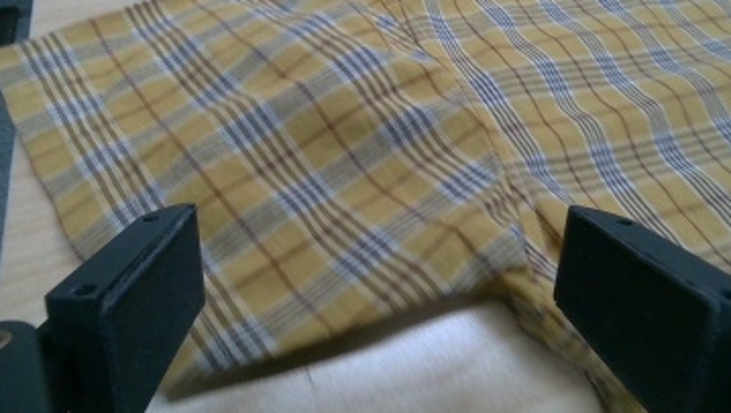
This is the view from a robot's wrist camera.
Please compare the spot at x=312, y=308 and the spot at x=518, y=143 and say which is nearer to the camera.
the spot at x=312, y=308
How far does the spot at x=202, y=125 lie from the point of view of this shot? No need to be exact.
6 inches
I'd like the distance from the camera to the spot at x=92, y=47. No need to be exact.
8 inches
